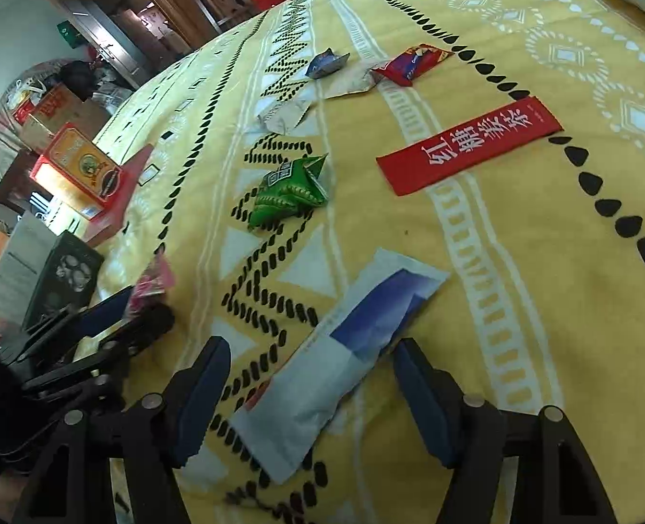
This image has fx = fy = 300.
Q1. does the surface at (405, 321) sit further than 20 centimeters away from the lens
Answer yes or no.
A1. no

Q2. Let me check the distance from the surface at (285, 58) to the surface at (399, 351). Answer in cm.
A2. Roughly 44.6 centimeters in a straight line.

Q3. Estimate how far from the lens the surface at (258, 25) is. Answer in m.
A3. The depth is 0.638 meters.

